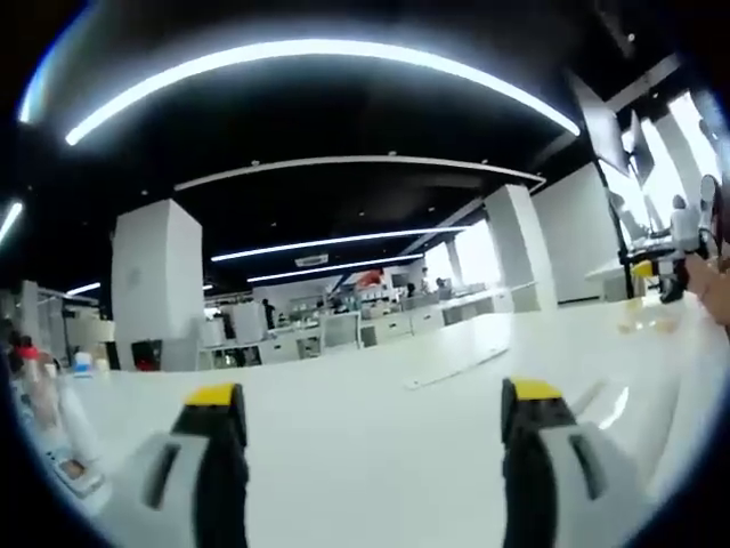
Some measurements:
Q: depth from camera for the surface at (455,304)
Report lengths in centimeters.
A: 299
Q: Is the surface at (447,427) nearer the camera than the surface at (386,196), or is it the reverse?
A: surface at (447,427)
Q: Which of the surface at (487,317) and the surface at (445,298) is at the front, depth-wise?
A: surface at (487,317)
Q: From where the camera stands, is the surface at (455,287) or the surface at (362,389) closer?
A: surface at (362,389)
